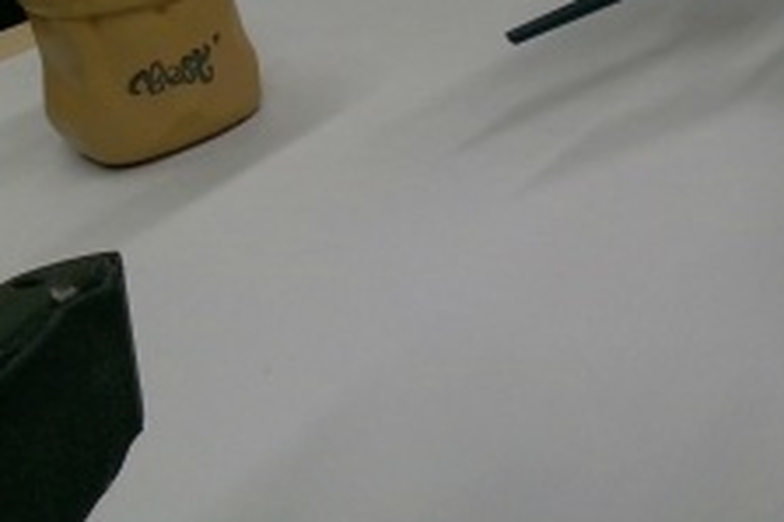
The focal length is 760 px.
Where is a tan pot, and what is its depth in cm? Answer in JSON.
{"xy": [138, 26], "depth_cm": 26.5}
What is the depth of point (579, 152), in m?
0.279
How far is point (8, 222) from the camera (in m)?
0.270
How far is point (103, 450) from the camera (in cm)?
8.4
